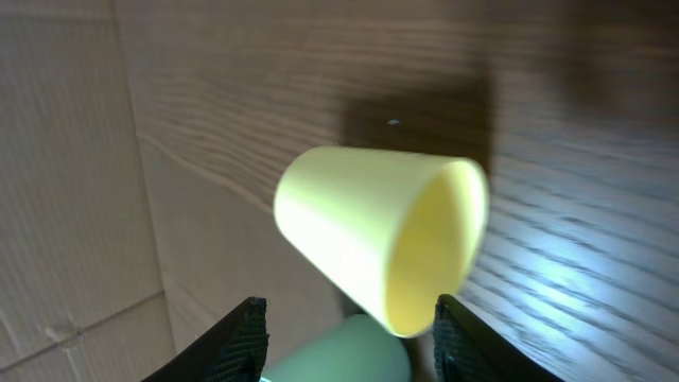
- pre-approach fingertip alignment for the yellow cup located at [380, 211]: right 0.015 metres, up 0.011 metres
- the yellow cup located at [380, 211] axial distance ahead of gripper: 0.038 metres
